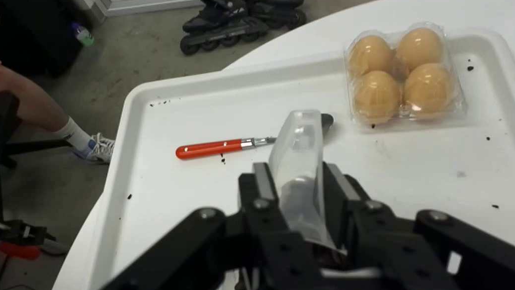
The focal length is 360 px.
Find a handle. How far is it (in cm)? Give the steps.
Location: (203, 149)
Opposite edges: (176, 153), (241, 144)
Size in the image = √((241 − 176)² + (153 − 144)²) = 66 px
Actual size ≈ 8.3 cm
Distance = focal length × actual size / size in the image = 360 × 8.3 / 66 = 45.3 cm
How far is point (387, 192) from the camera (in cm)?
35.7
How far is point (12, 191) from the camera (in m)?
1.631
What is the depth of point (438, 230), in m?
0.114
